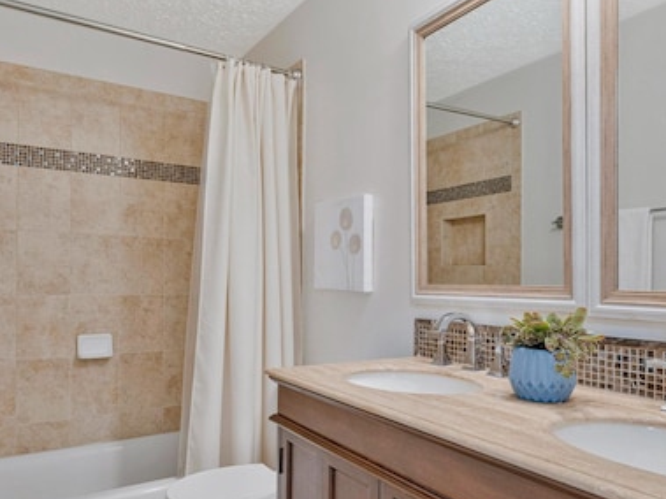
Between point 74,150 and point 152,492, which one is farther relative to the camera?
point 74,150

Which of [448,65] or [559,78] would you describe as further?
[448,65]

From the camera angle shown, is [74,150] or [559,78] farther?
[74,150]

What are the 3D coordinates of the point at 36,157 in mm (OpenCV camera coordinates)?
(-1490, -457, 2529)

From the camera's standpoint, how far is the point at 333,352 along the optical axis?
2.18 meters

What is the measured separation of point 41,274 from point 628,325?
99.9 inches

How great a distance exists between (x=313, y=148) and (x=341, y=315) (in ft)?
2.60

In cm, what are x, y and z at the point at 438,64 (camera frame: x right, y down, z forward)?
(35, -61, 172)

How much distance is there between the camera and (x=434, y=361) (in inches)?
61.5

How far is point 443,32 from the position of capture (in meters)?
1.70

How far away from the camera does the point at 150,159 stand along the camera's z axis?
112 inches

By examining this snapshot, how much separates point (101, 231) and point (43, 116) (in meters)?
0.63

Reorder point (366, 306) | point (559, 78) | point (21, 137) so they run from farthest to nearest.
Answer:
point (21, 137) > point (366, 306) > point (559, 78)

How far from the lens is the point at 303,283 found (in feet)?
8.02

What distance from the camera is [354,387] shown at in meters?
1.22

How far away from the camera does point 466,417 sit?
3.15ft

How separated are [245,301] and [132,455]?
1147 millimetres

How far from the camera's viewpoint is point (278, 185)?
238cm

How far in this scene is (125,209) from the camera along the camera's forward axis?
2.75 meters

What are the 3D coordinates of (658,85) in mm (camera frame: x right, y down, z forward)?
(717, -359, 1148)

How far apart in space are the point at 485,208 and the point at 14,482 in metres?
2.44

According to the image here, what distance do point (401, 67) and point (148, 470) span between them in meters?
2.35

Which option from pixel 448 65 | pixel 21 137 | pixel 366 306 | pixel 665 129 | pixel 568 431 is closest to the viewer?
pixel 568 431
